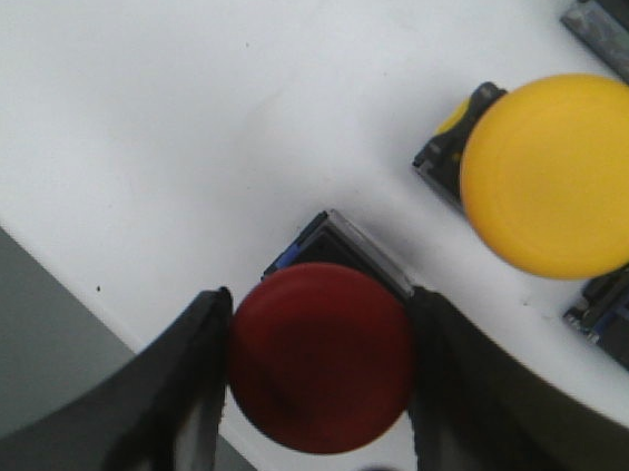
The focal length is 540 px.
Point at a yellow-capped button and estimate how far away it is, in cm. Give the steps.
Pixel: (567, 178)
Endpoints: (567, 75), (567, 277)
Size in pixels = 277 - 75 = 202 px
True size ~ 3.8 cm
Depth = focal length * true size / size in pixels = 540 * 3.8 / 202 = 10.2 cm
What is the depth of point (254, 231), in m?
0.182
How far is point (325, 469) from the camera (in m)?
0.188
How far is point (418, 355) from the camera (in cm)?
11.6
